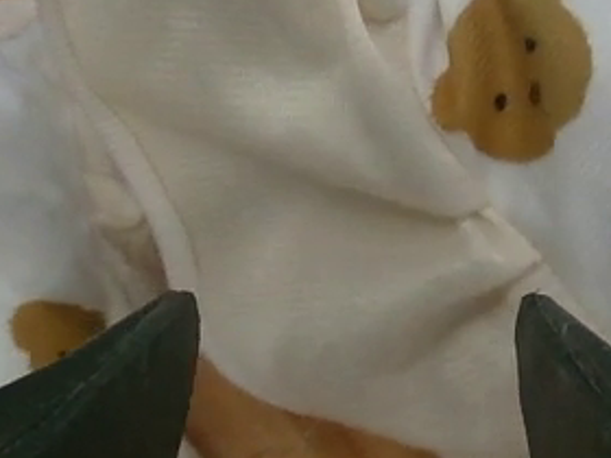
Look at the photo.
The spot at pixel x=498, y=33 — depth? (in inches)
about 5.9 in
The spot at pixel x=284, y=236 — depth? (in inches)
about 7.1 in
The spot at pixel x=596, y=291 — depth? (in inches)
about 5.8 in
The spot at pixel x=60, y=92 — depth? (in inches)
about 11.0 in
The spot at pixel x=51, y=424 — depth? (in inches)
about 3.6 in
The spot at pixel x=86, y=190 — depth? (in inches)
about 10.7 in
